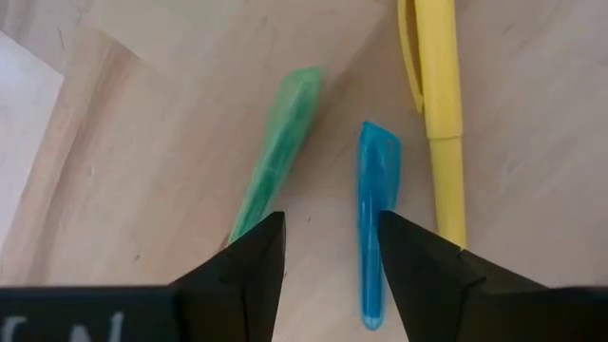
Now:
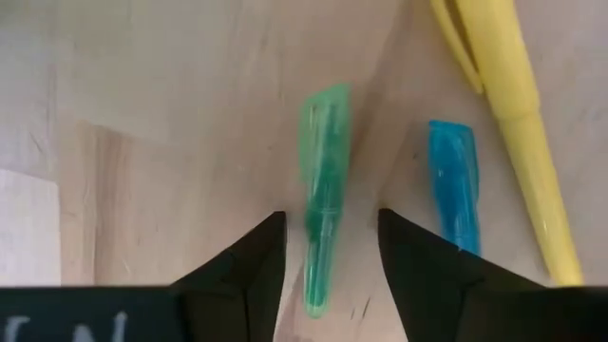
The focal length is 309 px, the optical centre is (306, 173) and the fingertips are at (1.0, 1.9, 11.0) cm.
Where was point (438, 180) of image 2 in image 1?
[361, 176]
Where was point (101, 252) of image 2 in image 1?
[76, 147]
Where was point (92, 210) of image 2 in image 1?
[84, 108]
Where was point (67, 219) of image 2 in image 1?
[60, 108]
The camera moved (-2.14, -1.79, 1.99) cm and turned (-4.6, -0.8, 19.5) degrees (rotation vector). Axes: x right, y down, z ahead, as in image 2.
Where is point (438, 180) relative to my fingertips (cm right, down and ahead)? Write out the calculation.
In image 1: (361, 176)
Lens distortion: small
Corrected for the turn = (361, 176) rotated by (4.6, 0.8, -19.5) degrees = (359, 132)
Parallax in x = 359 - 438 = -79 px
Pixels from centre = 359 - 306 = 53 px
Depth = (focal length * move right - pixels from centre * move ahead) / parallax = (309 * (-2.14) - 53 * 1.99) / (-79) = (-661.26 - 105.47) / (-79) = -766.73 / (-79) = 9.7 cm
Right of the camera = (x - centre x) * depth / focal length = (438 - 306) * 9.7 / 309 = 4.1 cm
Down from the camera = (y - centre y) * depth / focal length = (180 - 173) * 9.7 / 309 = 0.2 cm
From the fingertips = (right, down, depth) - fingertips = (4.1, 0.2, 9.7) - (1.0, 1.9, 11.0) = (3.1, -1.7, -1.3) cm
Between the fingers? no
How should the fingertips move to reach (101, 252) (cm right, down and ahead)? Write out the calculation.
In image 1: (76, 147)
Lens distortion: small
Corrected for the turn = (76, 147) rotated by (4.6, 0.8, -19.5) degrees = (83, 200)
Parallax in y = 200 - 252 = -52 px
Pixels from centre = 200 - 173 = 27 px
Depth = (focal length * move down - pixels from centre * move ahead) / parallax = (309 * (-1.79) - 27 * 1.99) / (-52) = (-553.11 - 53.73) / (-52) = -606.84 / (-52) = 11.7 cm
Right of the camera = (x - centre x) * depth / focal length = (101 - 306) * 11.7 / 309 = -7.8 cm
Down from the camera = (y - centre y) * depth / focal length = (252 - 173) * 11.7 / 309 = 3.0 cm
From the fingertips = (right, down, depth) - fingertips = (-7.8, 3.0, 11.7) - (1.0, 1.9, 11.0) = (-8.8, 1.1, 0.7) cm
Between the fingers? no
